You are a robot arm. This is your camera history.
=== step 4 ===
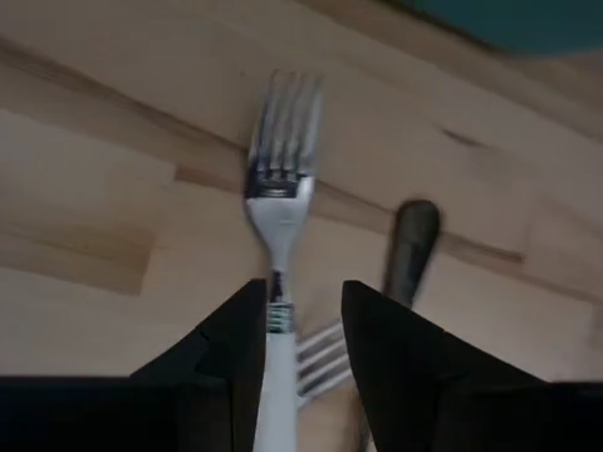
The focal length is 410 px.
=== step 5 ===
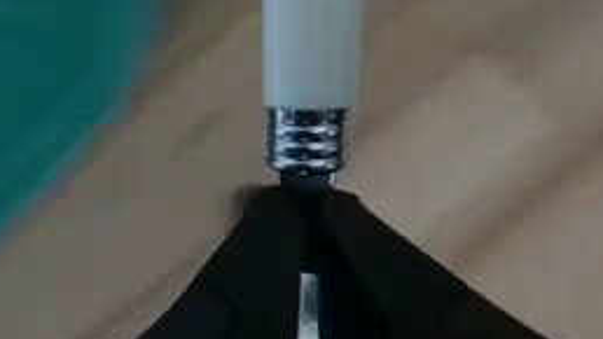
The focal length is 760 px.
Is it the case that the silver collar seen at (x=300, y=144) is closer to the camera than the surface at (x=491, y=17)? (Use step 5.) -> yes
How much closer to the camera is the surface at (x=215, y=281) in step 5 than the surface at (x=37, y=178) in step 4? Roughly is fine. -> 4 centimeters
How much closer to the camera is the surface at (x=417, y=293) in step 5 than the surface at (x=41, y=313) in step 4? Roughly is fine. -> 4 centimeters
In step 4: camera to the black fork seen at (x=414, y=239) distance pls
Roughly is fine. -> roughly 17 centimeters
